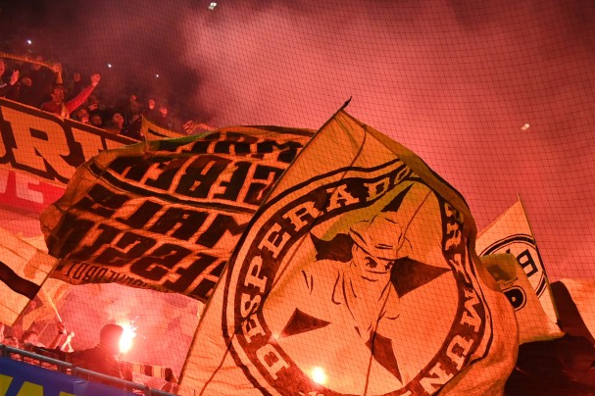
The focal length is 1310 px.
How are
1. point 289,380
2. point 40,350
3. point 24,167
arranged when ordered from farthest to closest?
point 24,167 > point 40,350 > point 289,380

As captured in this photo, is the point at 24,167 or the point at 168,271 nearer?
the point at 168,271

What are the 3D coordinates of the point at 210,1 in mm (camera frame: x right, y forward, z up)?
(-1328, 20163, 2990)

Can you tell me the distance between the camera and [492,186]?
65.4 ft

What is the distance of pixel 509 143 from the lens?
2054 centimetres

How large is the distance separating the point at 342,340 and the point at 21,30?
12.1 m

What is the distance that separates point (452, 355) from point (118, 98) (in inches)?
455

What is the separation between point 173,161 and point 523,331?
9.08ft

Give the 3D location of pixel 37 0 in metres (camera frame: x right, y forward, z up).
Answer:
(-3.81, 19.47, 2.89)

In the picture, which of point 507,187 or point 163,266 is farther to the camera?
point 507,187

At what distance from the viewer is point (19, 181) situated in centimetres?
1648

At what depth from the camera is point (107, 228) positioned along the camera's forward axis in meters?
8.19

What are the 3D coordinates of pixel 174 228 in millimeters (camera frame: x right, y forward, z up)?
(-777, 8328, -197)

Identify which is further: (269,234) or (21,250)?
(21,250)

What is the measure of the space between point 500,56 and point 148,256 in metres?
14.0

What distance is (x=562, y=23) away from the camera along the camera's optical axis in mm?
21214

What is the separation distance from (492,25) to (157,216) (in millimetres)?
13571

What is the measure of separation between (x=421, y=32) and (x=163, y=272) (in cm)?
1256

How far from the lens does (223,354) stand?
769 cm

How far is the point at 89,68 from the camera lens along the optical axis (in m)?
19.1

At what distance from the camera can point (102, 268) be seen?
8.18m

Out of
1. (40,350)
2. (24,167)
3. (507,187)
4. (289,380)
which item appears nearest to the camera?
(289,380)

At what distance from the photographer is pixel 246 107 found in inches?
790
